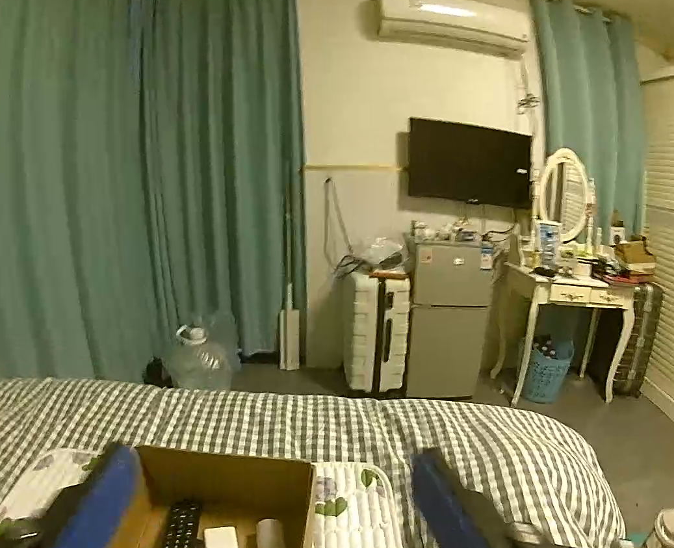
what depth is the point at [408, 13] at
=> The point at [408, 13] sits about 1786 mm away.
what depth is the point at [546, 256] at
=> The point at [546, 256] sits about 1893 mm away.
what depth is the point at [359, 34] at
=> The point at [359, 34] sits about 1988 mm away.
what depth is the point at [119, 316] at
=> The point at [119, 316] sits about 1774 mm away.
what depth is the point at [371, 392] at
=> The point at [371, 392] sits about 1972 mm away.
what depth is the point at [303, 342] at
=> The point at [303, 342] sits about 2349 mm away.
